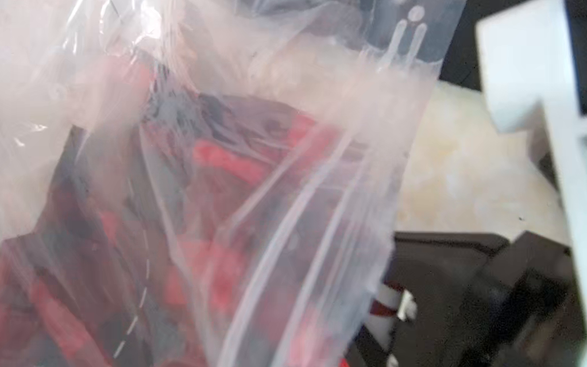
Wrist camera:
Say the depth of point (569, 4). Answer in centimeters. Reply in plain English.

The estimated depth of point (569, 4) from the camera is 10.2cm.

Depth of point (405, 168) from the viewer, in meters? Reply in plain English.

The z-distance from the camera to point (405, 168) is 0.276m.

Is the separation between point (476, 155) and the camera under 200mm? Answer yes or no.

No

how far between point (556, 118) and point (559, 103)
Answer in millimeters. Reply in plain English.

The real-world distance between point (556, 118) and point (559, 103) is approximately 3mm.

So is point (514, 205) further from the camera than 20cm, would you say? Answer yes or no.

Yes

